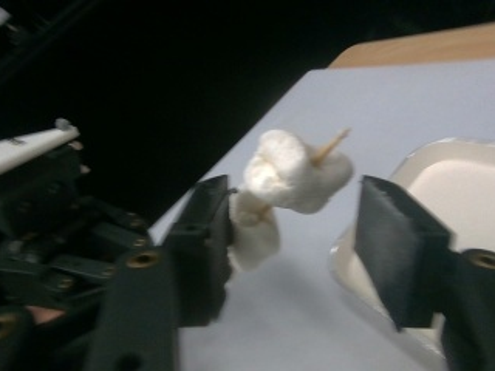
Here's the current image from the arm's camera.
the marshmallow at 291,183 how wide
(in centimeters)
2.5 centimeters
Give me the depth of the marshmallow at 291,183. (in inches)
3.4 inches
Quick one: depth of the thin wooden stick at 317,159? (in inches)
3.4 inches
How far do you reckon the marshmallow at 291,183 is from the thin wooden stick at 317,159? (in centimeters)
0.9 centimeters
